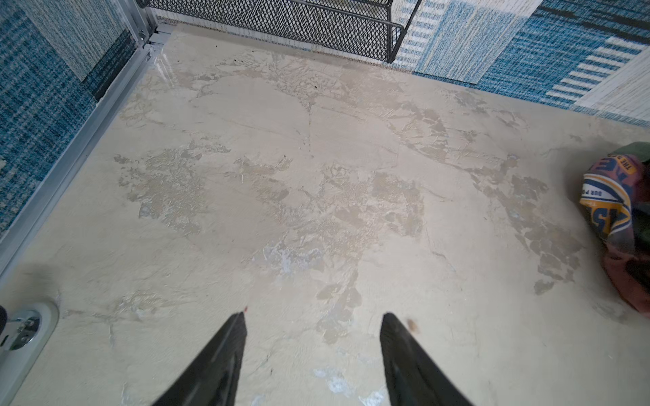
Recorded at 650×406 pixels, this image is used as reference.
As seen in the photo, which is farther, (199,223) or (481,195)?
(481,195)

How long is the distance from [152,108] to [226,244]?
217 mm

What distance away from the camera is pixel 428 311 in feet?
0.824

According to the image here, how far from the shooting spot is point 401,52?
418mm

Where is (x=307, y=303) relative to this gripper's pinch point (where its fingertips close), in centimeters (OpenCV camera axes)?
(-0.5, 5.4, 14.5)

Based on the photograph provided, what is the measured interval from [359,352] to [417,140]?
0.286m

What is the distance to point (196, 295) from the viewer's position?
229 mm

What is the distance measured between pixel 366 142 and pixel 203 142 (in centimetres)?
22.7

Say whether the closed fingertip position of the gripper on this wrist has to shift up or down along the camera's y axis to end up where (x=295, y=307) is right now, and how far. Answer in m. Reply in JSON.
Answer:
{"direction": "down", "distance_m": 0.057}

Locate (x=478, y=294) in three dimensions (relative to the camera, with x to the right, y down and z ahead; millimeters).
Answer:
(194, 107, 266)

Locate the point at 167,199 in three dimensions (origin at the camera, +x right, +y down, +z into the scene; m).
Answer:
(-0.170, 0.004, 0.266)

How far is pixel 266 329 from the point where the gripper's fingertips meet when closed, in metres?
0.156

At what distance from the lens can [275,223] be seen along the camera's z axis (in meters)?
0.271

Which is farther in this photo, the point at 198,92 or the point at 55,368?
the point at 198,92

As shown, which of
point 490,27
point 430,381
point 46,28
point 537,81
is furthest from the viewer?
point 537,81

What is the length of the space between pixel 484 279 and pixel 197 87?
461 mm

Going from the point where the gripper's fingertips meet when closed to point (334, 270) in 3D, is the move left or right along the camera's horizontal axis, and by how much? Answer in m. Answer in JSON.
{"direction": "right", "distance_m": 0.025}

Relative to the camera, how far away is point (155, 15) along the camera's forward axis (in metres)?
0.413

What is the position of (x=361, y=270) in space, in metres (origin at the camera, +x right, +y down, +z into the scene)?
(0.055, 0.079, 0.260)

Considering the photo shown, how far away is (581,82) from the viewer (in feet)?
1.407

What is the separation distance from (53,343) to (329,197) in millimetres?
293

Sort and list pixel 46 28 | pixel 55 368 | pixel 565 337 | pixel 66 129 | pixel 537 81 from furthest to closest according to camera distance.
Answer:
pixel 537 81 → pixel 66 129 → pixel 46 28 → pixel 565 337 → pixel 55 368

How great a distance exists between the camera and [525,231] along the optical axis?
31.1 cm

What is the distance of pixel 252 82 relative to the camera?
36.3 centimetres

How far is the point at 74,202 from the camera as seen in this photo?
252 mm

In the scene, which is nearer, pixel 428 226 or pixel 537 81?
pixel 428 226

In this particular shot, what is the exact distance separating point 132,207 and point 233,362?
25.3 cm
